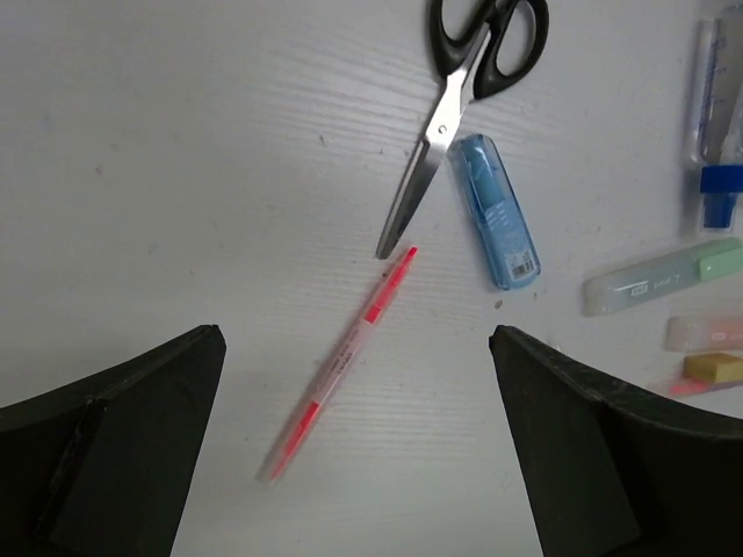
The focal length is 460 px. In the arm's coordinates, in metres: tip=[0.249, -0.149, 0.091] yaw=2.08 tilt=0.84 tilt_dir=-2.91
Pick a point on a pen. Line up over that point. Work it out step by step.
Pen: at (333, 371)
Spot straight below the gripper: (316, 304)
Gap right in the picture ~ 0.008 m
Gap up in the picture ~ -0.035 m
Picture right, in the arm's axes = (cos(yaw), sin(yaw)) = (cos(2.08), sin(2.08)) = (-0.487, 0.873)
Picture up, in the arm's axes = (-sin(yaw), cos(yaw)) = (-0.873, -0.487)
Move = gap right * picture right + gap up * picture up = 0.008 * (-0.487, 0.873) + (-0.035) * (-0.873, -0.487) = (0.027, 0.024) m
New position = tip + move = (0.249, -0.149) + (0.027, 0.024) = (0.276, -0.125) m
Length of the move = sqrt(0.027**2 + 0.024**2) = 0.036 m
Lined up to begin with (within 0.02 m)? 0.036 >= 0.02, so no
